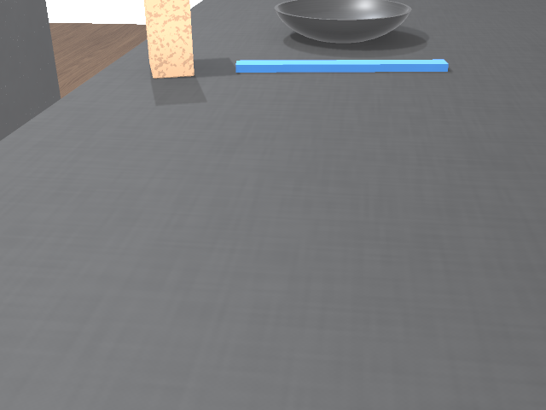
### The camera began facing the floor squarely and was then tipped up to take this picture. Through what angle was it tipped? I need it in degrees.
64

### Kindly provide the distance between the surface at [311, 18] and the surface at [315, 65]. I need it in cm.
8.7

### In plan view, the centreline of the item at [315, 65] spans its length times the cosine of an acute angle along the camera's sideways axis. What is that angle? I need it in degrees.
0

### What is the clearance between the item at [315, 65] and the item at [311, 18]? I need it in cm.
6.3

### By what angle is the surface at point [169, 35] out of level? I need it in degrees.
90

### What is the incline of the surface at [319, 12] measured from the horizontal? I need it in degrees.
44

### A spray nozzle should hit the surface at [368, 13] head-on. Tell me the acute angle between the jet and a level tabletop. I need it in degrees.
46

